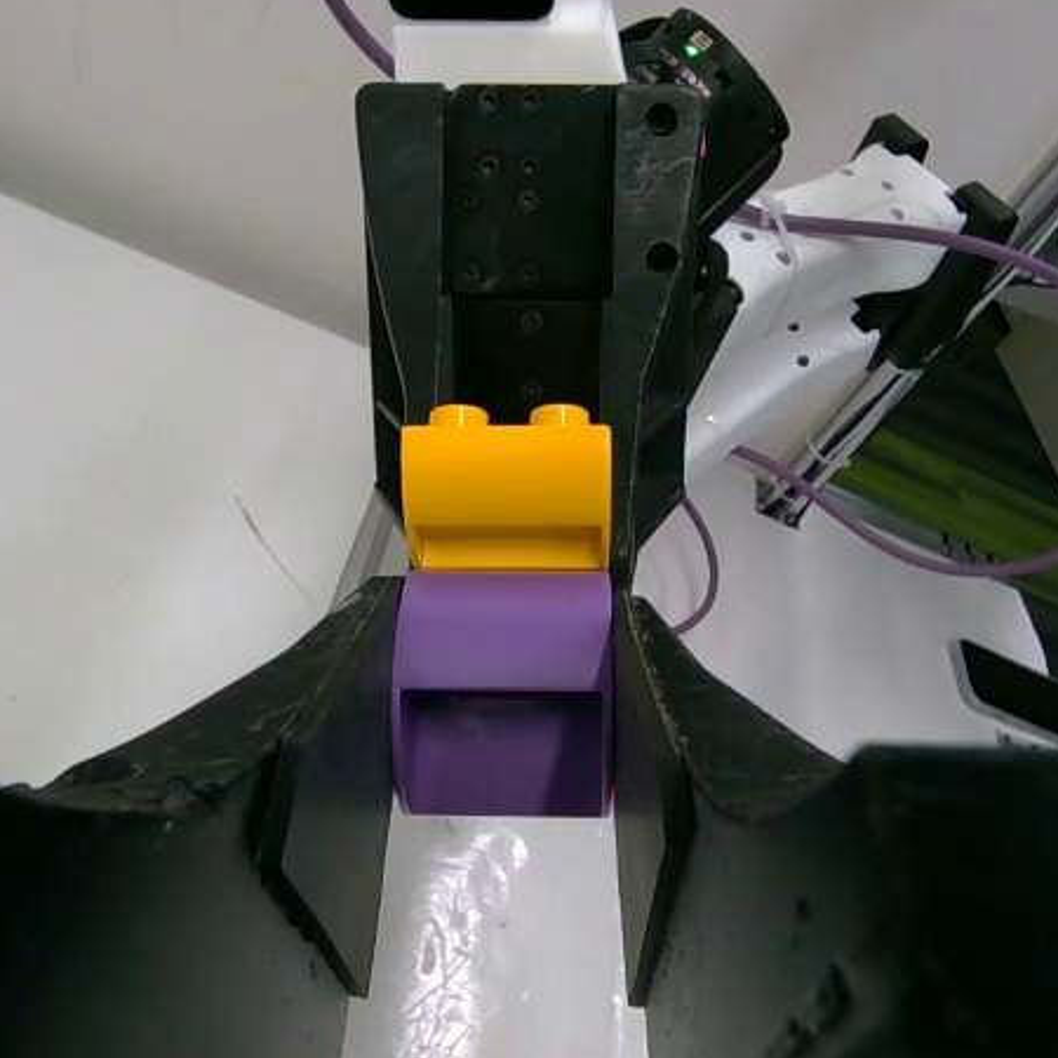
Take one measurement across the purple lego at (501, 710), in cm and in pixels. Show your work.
Real size ≈ 3.4 cm
Opposite edges: (501, 574), (501, 814)
Size in pixels = 814 - 574 = 240 px
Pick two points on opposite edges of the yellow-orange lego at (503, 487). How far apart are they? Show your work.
Real size ≈ 3.1 cm
Opposite edges: (403, 487), (610, 487)
Size in pixels = 610 - 403 = 207 px
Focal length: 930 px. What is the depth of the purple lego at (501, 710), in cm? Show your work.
Depth = focal length × real size / size in pixels = 930 × 3.4 / 240 = 13.2 cm
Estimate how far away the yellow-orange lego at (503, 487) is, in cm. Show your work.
Depth = focal length × real size / size in pixels = 930 × 3.1 / 207 = 13.9 cm
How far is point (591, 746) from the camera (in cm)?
13.1
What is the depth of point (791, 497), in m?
0.863
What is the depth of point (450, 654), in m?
0.130
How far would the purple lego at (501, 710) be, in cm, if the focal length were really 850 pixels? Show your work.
Depth = focal length × real size / size in pixels = 850 × 3.4 / 240 = 12.0 cm
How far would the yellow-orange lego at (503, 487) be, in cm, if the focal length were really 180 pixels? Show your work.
Depth = focal length × real size / size in pixels = 180 × 3.1 / 207 = 2.7 cm
